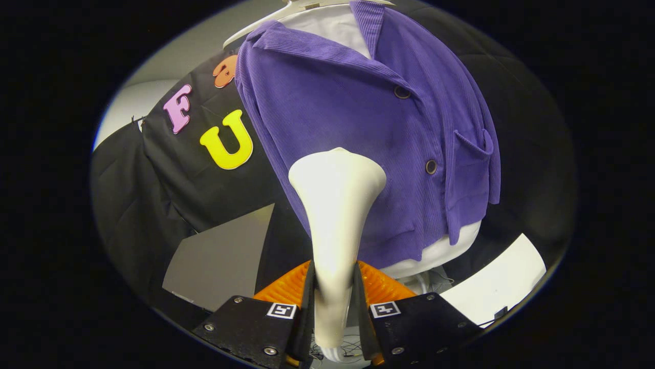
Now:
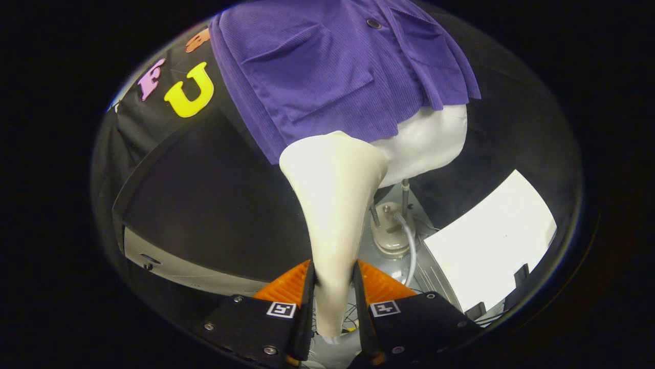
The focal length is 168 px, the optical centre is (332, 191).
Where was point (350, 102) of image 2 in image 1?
[395, 240]
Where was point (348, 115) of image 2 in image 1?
[391, 247]
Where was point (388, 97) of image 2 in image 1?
[422, 237]
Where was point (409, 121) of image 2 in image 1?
[434, 243]
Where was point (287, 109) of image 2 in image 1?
hidden
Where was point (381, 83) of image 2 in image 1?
[420, 230]
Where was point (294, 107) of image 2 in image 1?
hidden
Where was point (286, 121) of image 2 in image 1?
hidden
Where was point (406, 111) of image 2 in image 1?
[433, 240]
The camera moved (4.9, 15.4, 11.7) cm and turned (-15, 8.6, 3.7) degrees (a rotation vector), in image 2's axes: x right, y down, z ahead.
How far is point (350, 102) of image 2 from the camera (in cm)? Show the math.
Same point in image 1: (395, 240)
Lens distortion: too large to triangulate
Estimated depth ≈ 19.5 cm
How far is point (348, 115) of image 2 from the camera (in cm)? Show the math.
Same point in image 1: (391, 247)
Lens distortion: too large to triangulate
Estimated depth ≈ 20.9 cm
